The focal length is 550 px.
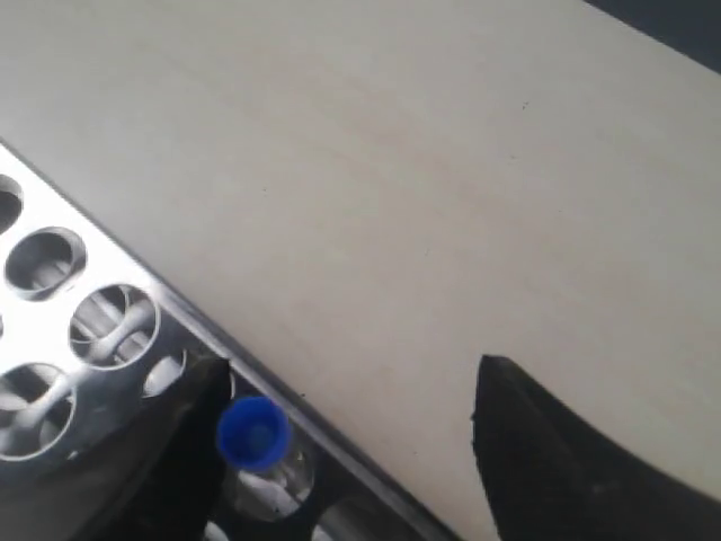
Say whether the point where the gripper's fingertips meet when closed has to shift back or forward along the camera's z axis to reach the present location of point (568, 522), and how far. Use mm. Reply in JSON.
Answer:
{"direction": "back", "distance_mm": 44}

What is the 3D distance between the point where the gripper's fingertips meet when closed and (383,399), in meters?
0.112

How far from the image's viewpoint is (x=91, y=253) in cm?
15.6

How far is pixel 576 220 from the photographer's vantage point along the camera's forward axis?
10.84 inches

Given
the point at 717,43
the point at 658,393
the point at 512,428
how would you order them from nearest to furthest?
the point at 512,428
the point at 658,393
the point at 717,43

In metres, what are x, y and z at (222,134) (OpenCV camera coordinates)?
(-0.071, -0.058, 0.288)

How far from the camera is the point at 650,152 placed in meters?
0.299

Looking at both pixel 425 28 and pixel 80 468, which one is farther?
pixel 425 28

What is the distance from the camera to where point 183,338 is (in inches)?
5.71

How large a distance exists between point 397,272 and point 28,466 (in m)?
0.163

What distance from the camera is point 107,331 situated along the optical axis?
0.148 meters

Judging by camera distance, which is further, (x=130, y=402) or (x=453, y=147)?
(x=453, y=147)

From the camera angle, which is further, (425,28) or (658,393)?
(425,28)

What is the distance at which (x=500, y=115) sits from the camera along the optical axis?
30.6 centimetres

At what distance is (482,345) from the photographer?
0.793ft

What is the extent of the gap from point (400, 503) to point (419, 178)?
0.183 metres

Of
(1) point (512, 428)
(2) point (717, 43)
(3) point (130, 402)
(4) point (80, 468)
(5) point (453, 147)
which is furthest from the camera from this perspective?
(2) point (717, 43)

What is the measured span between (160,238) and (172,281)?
0.077 ft

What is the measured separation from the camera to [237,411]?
0.382 ft

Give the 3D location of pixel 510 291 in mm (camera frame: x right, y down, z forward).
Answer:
(69, 20, 255)

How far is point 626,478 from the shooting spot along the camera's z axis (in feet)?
0.243

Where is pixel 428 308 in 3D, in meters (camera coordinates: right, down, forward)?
(0.031, 0.027, 0.249)

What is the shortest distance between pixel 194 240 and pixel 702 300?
23.5 centimetres

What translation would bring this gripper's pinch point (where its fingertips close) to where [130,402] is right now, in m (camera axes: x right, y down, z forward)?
(-0.056, 0.006, 0.017)

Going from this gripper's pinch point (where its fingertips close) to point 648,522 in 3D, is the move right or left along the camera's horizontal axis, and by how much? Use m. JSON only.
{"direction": "right", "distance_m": 0.033}

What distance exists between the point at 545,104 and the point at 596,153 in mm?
40

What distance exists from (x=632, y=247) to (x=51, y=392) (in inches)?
9.77
